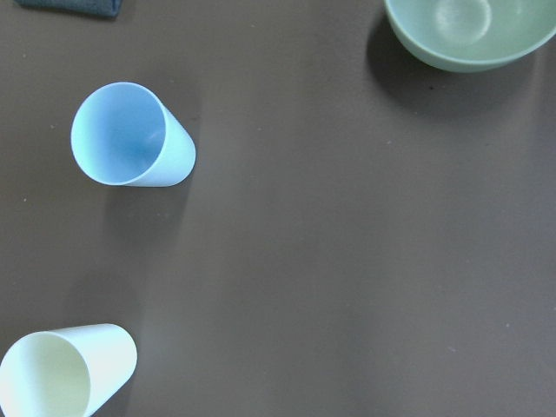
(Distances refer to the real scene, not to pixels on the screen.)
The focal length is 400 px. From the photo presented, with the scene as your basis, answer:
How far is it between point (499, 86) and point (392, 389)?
10.33 inches

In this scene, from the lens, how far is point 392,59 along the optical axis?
34.6cm

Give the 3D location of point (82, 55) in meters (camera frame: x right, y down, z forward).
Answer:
(-0.194, -0.150, 0.396)

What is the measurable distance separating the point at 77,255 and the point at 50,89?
0.17 meters

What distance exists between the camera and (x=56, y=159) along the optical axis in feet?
1.28

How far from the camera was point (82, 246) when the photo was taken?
1.239ft

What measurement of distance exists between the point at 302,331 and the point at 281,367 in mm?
35

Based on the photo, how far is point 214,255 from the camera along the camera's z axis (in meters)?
0.36

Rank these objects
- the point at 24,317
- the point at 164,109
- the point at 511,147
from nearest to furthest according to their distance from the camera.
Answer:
the point at 164,109
the point at 511,147
the point at 24,317

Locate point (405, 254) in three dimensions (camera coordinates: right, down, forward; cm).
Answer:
(10.4, 3.9, 33.0)

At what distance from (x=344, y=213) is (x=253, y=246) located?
0.275 feet

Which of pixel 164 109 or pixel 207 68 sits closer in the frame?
pixel 164 109

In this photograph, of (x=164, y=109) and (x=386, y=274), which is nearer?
(x=164, y=109)

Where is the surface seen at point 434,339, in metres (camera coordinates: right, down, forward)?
(0.124, 0.105, 0.320)

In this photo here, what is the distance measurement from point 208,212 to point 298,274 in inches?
3.81

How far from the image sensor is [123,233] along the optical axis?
0.37 meters

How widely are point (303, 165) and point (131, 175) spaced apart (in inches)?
5.85

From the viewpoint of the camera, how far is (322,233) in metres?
0.34

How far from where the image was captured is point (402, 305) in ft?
1.07

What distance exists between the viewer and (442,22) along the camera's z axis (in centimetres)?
33.4

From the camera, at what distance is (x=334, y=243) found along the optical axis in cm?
34.0

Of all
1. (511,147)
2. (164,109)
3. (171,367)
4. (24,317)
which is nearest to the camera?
(164,109)

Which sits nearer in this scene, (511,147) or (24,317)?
(511,147)
